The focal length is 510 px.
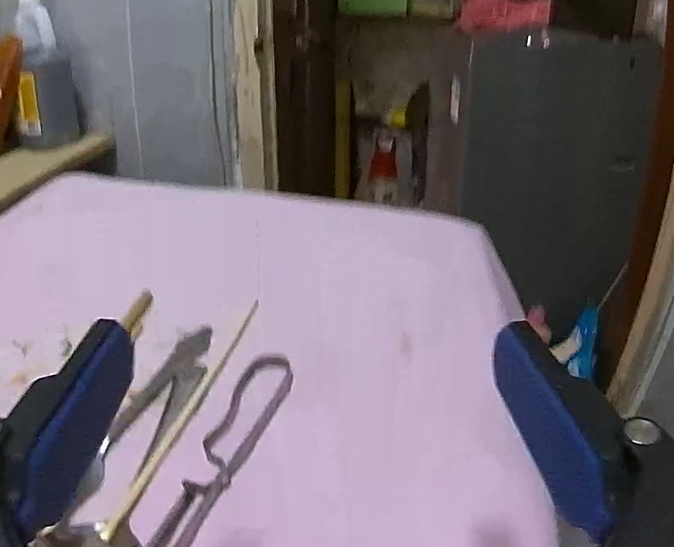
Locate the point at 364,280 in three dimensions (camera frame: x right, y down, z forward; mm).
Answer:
(20, 5, 372)

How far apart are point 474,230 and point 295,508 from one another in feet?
1.060

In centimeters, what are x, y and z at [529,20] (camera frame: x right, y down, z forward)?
(62.2, -76.7, 135.5)

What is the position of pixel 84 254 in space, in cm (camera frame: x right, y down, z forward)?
(-21.1, -1.0, 38.7)

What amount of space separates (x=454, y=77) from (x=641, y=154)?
0.488 metres

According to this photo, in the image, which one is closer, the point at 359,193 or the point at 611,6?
the point at 611,6

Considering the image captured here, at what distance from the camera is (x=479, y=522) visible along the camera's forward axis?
0.195 metres

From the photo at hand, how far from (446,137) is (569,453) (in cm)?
120.7

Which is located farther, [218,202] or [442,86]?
[442,86]

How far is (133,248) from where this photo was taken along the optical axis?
39.9 cm

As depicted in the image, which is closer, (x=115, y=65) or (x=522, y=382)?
(x=522, y=382)

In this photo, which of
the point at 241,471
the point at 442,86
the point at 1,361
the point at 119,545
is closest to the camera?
the point at 119,545

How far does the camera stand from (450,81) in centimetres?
110.4

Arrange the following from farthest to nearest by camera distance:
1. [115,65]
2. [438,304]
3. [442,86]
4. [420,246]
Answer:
[442,86] > [115,65] > [420,246] > [438,304]

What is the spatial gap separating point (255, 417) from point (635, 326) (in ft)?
2.792

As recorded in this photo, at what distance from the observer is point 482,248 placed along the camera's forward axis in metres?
0.429

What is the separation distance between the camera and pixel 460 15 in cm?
160.9

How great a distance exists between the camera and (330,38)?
141.5 centimetres

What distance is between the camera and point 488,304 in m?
0.347

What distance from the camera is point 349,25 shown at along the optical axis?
174.9 cm

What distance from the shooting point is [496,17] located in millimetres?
1433

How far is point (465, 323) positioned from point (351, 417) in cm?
11.2

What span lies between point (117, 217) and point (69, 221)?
0.051 meters
